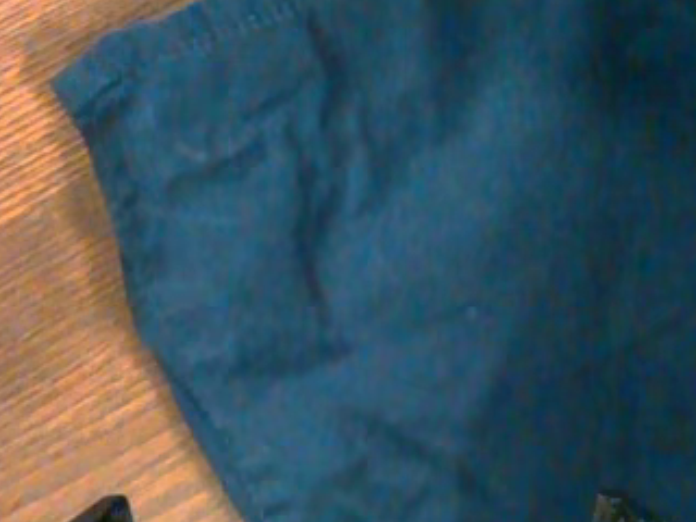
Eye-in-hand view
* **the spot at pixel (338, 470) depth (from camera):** 19.3 cm
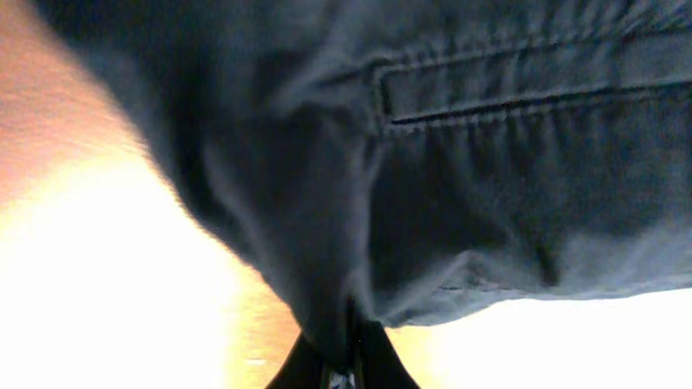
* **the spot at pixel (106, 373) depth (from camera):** 15.1 cm
